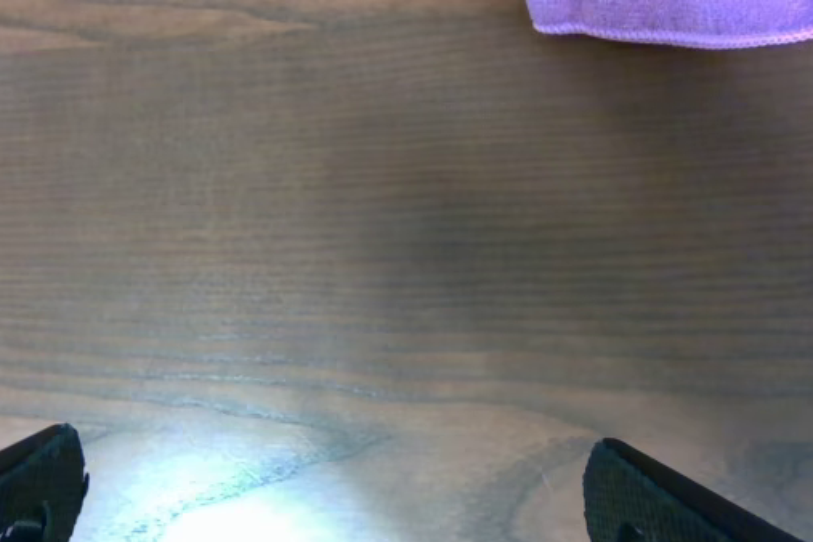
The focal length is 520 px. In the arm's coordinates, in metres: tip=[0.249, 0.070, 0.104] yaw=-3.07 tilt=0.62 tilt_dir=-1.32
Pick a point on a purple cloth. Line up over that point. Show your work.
Purple cloth: pixel (719, 24)
Where the gripper would land: (369, 427)
Error right in the image ≈ 0.141 m
Error up in the image ≈ 0.156 m
Image right, in the arm's axes = (cos(yaw), sin(yaw)) = (cos(-3.07), sin(-3.07)) = (-0.997, -0.072)
Image up, in the arm's axes = (-sin(yaw), cos(yaw)) = (0.072, -0.997)
Move = error right × image right + error up × image up = 0.141 × (-0.997, -0.072) + 0.156 × (0.072, -0.997) = (-0.129, -0.166) m
New position = tip + move = (0.249, 0.070) + (-0.129, -0.166) = (0.120, -0.096) m
Distance to move = √((-0.129)² + (-0.166)²) = 0.210 m
Lined up to begin with (within 0.02 m)? 0.210 ≥ 0.02, so no
